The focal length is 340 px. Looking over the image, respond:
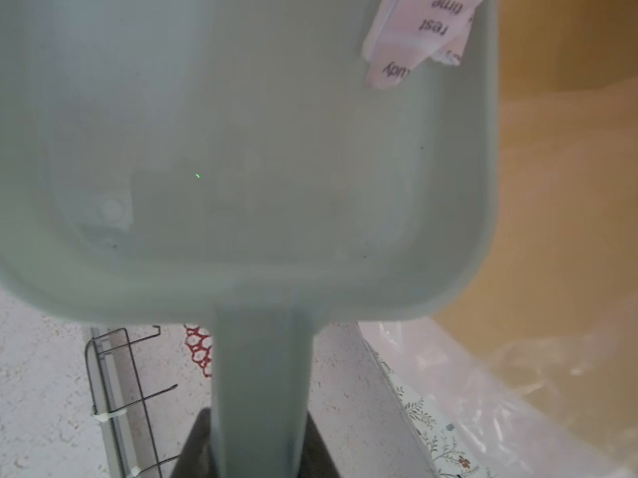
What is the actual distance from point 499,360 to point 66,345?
49.4 centimetres

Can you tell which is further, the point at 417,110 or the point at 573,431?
the point at 417,110

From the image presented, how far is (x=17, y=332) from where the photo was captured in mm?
380

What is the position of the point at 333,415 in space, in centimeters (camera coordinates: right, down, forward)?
(1.6, 25.4, 54.5)

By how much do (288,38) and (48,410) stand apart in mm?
484

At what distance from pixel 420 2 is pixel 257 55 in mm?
47

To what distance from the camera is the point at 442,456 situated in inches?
19.24

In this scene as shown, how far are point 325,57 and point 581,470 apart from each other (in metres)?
0.110

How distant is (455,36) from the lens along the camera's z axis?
10.4 centimetres

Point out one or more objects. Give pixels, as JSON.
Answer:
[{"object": "pink printed scrap", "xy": [427, 8]}, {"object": "pale blue dustpan", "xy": [216, 140]}]

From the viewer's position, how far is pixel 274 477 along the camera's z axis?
7.2 cm

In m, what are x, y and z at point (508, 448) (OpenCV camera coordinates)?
(0.047, 0.050, 0.100)

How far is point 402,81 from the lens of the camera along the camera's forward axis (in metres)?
0.108

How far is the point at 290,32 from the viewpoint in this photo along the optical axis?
9.6 cm

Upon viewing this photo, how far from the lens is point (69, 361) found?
39.6 centimetres

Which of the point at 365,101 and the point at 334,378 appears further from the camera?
the point at 334,378

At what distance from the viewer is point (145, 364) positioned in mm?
422

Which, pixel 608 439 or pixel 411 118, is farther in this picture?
pixel 411 118
